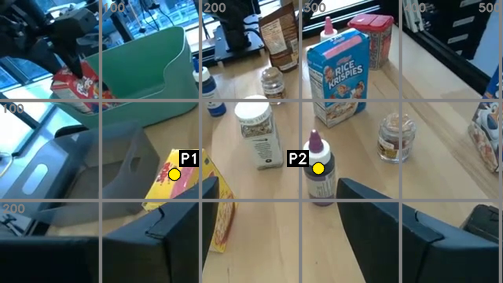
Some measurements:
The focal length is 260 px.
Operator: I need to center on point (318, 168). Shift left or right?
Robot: Right
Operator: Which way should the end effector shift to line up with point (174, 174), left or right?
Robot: Left
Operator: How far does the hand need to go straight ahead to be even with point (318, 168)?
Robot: 14.9 cm
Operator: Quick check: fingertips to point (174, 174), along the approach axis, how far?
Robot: 13.1 cm
